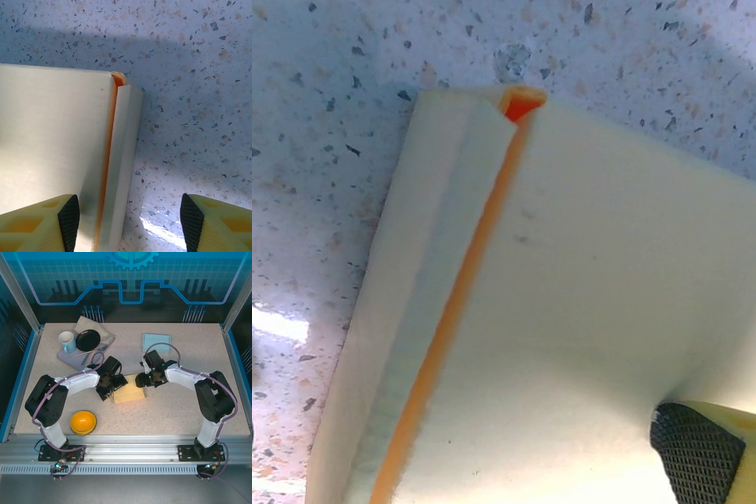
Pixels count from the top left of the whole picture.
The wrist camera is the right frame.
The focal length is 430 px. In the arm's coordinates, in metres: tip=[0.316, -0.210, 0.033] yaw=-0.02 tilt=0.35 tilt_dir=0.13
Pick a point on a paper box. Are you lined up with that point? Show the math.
Paper box: pixel (536, 373)
Going straight down, the gripper lands at: (454, 420)
Error right in the image ≈ 0.011 m
Error up in the image ≈ 0.021 m
Image right, in the arm's axes = (cos(yaw), sin(yaw)) = (cos(-0.02), sin(-0.02)) = (1.000, -0.020)
Image up, in the arm's axes = (-sin(yaw), cos(yaw)) = (0.020, 1.000)
Move = error right * image right + error up * image up = 0.011 * (1.000, -0.020) + 0.021 * (0.020, 1.000) = (0.011, 0.021) m
Target = tip + move = (0.316, -0.210) + (0.011, 0.021) = (0.327, -0.189) m
Distance to move = sqrt(0.011^2 + 0.021^2) = 0.024 m
Lined up (within 0.02 m)? 0.024 >= 0.02, so no
